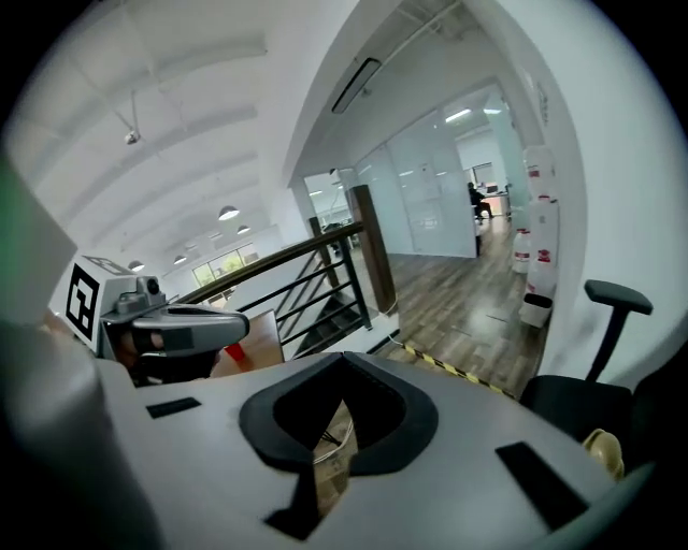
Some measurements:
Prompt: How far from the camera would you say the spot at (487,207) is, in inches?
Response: 130.1 inches

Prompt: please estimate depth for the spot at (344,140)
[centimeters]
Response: 297.7 centimeters

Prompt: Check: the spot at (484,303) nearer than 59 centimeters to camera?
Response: No

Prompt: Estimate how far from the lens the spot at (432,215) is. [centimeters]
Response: 250.6 centimeters

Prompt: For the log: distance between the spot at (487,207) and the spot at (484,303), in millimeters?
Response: 3819 millimeters

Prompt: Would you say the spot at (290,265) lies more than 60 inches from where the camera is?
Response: Yes

